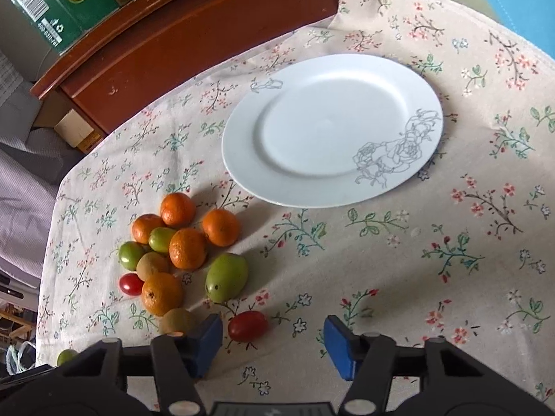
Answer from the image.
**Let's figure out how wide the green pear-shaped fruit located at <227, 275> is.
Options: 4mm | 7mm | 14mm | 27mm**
27mm

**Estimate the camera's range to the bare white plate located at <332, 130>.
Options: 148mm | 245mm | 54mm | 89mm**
245mm

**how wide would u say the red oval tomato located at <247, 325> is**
19mm

